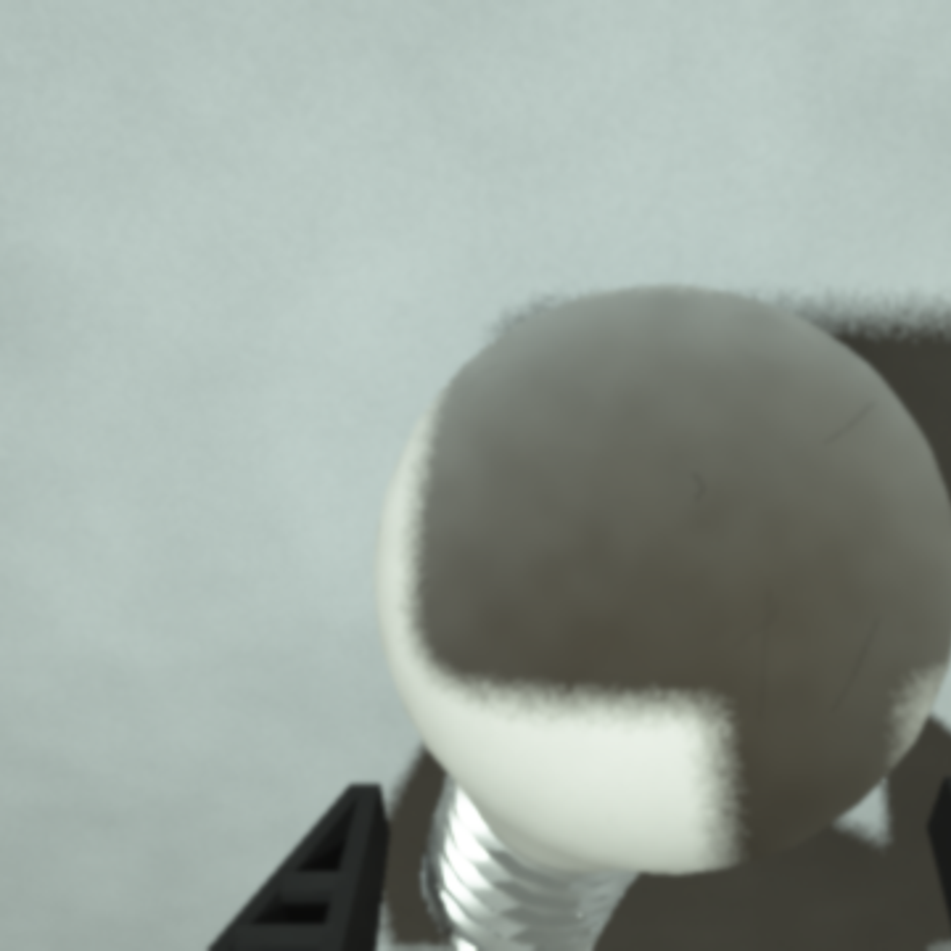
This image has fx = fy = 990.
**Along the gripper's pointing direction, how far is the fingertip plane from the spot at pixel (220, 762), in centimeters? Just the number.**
3

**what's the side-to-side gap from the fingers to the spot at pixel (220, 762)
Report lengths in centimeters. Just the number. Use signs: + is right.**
-7

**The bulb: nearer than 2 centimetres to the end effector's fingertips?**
No.

